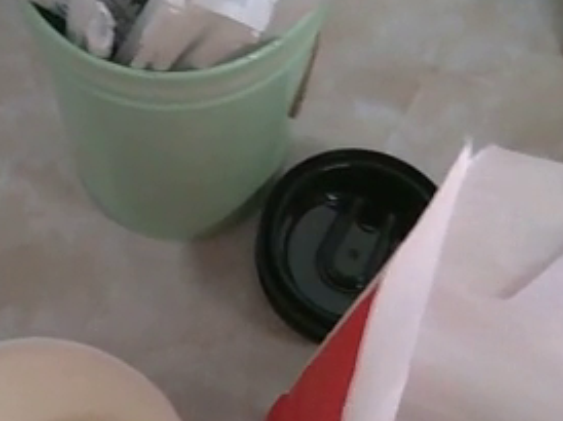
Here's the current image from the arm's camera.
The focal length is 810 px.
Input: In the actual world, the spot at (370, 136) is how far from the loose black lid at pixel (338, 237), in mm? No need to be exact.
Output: approx. 66 millimetres
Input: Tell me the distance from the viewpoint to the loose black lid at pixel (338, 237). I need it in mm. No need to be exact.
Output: approx. 375 millimetres
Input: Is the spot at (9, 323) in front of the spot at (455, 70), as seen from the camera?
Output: yes
